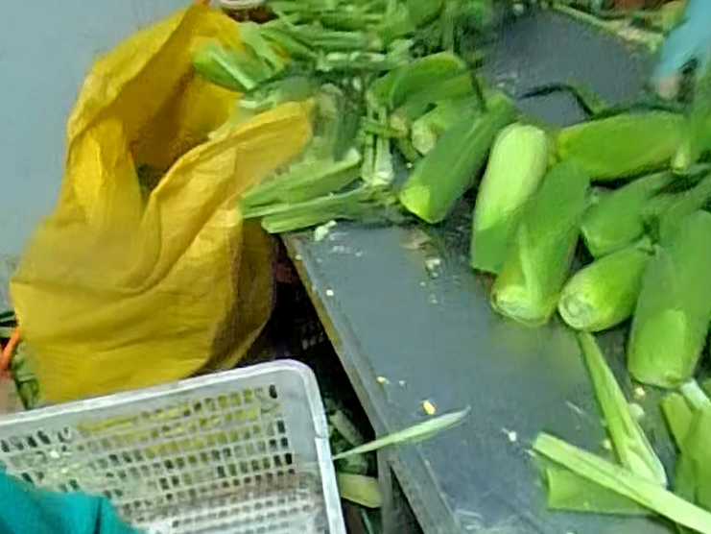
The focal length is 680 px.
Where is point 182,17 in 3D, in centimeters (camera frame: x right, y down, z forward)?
(-28.2, -40.6, 110.8)

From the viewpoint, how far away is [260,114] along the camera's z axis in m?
1.116

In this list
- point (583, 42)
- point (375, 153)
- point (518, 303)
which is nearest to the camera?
point (518, 303)

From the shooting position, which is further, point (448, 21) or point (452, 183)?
point (448, 21)

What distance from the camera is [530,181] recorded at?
85.3 centimetres

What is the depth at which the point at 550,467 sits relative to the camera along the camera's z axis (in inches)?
25.65

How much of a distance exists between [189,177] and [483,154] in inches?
20.31

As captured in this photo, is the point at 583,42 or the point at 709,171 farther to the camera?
the point at 583,42

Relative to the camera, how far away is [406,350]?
0.932 m

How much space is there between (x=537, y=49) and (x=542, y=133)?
43.8cm

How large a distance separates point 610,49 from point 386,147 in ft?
1.723

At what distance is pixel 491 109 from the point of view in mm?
837

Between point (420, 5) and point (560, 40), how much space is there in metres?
0.278

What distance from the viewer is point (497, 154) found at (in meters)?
0.873

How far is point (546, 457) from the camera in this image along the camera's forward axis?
0.652 meters

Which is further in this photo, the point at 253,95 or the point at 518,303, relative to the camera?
the point at 253,95

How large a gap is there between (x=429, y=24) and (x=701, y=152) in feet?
2.310

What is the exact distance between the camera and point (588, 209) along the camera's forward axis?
0.843 meters

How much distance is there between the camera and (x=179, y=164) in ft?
3.560

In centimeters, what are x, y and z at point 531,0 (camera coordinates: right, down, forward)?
(39.1, -59.2, 151.1)

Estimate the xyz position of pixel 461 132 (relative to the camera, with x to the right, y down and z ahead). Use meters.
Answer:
(0.136, -0.174, 0.876)

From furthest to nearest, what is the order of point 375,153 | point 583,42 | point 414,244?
point 583,42 → point 375,153 → point 414,244

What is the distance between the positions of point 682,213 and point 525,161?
0.194 meters
